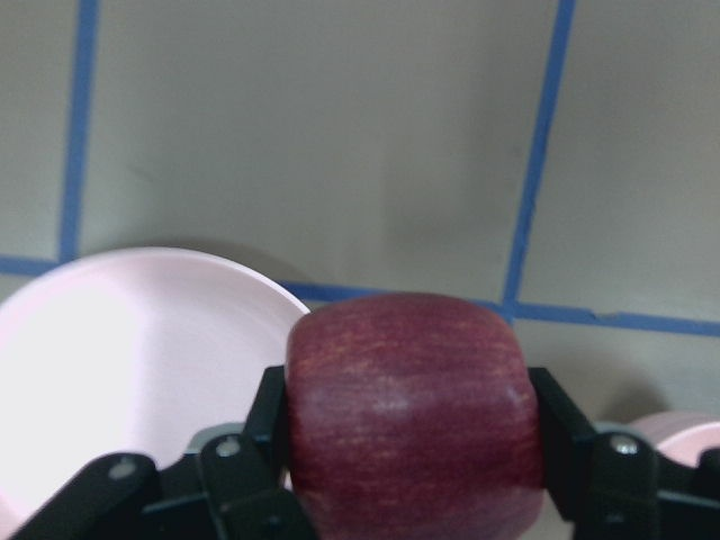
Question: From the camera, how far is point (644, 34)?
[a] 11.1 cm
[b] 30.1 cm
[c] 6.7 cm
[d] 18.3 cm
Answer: [b]

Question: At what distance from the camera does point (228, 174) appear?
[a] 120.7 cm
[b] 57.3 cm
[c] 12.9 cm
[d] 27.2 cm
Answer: [d]

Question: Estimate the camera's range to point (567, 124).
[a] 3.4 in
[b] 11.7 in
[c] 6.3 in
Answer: [b]

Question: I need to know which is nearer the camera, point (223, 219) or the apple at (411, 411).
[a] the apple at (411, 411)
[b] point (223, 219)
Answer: [a]

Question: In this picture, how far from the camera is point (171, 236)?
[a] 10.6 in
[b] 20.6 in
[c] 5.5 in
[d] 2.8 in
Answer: [a]

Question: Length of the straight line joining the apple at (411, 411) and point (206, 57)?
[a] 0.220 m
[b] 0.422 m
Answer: [a]

